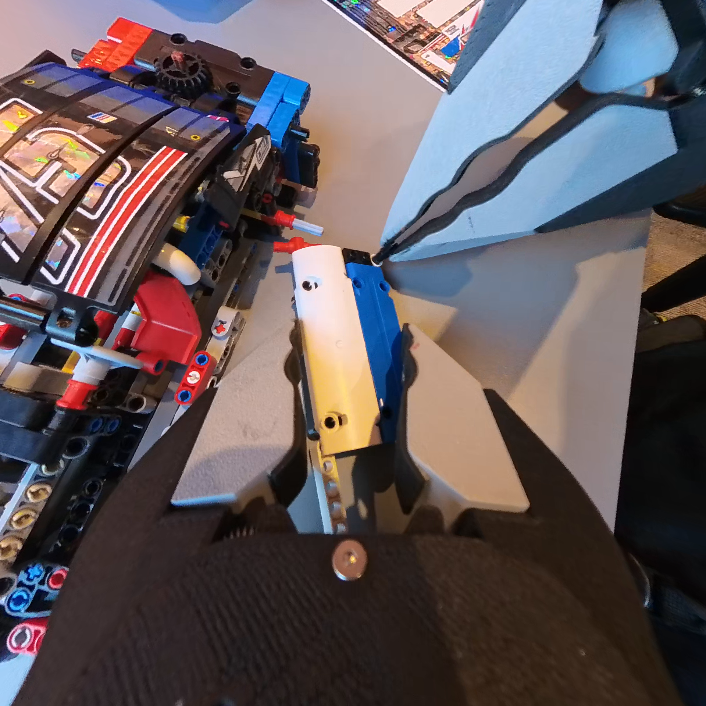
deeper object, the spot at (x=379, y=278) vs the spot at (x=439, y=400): The spot at (x=379, y=278)
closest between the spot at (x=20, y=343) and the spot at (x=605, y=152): The spot at (x=605, y=152)
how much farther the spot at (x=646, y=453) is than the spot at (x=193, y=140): 2.4 inches
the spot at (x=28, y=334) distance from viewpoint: 5.1 inches
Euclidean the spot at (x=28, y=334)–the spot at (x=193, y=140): 4.4 inches
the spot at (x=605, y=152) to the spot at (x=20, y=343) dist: 9.2 inches
